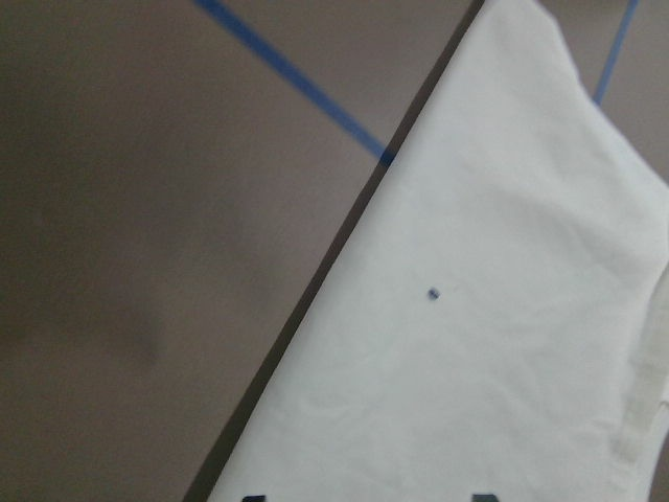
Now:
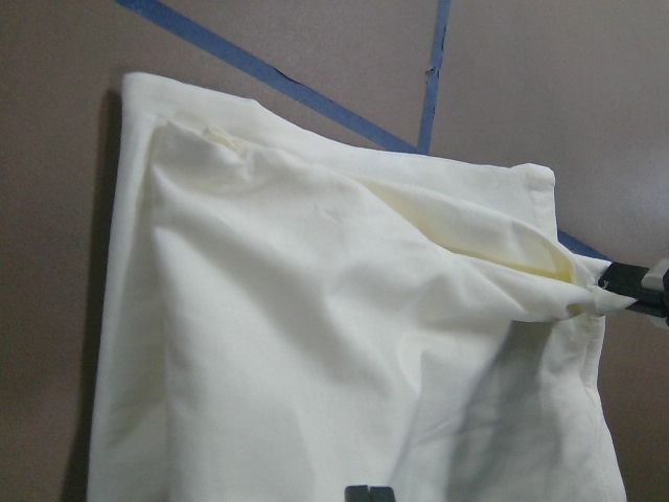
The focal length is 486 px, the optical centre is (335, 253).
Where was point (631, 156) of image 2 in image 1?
out of view
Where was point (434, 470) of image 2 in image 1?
out of view
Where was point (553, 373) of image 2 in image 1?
out of view
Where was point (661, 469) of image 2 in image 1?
out of view
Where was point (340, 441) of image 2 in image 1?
out of view
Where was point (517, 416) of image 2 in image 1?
out of view
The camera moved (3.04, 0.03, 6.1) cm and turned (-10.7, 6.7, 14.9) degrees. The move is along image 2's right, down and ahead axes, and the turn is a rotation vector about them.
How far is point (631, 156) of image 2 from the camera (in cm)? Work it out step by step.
Same point in image 1: out of view, so can't triangulate
Estimated depth ≈ 46.4 cm
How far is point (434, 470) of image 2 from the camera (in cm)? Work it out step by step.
Same point in image 1: out of view, so can't triangulate
Estimated depth ≈ 26.2 cm
